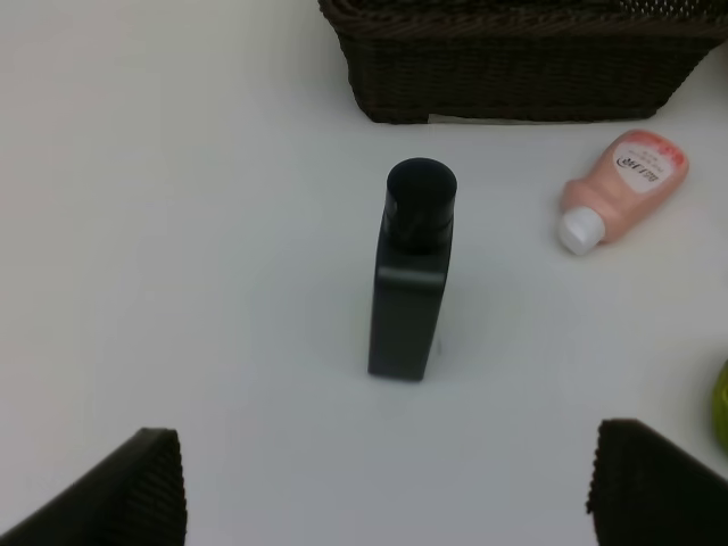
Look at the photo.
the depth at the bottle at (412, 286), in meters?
0.318m.

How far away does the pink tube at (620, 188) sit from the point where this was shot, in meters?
0.462m.

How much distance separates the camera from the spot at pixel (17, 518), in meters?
0.347m.

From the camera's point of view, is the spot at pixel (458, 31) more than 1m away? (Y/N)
N.

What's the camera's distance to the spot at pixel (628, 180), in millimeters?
466mm.

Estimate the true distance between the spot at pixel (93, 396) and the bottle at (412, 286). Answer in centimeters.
19.7cm.

